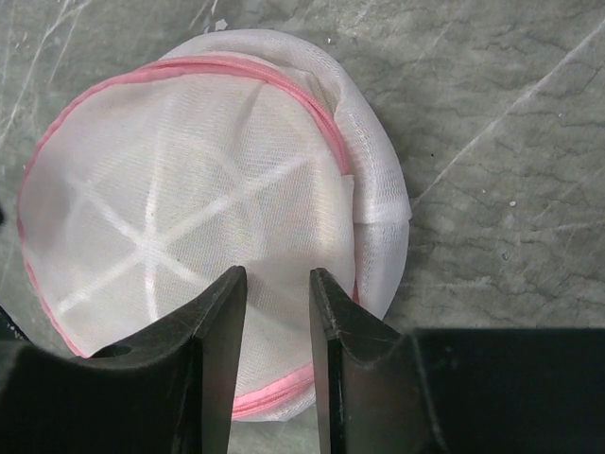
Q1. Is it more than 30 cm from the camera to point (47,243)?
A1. No

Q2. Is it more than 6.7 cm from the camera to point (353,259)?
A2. Yes

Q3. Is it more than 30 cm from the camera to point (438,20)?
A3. No

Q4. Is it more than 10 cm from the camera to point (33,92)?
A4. Yes

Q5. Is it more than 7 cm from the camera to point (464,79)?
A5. Yes

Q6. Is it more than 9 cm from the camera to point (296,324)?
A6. Yes

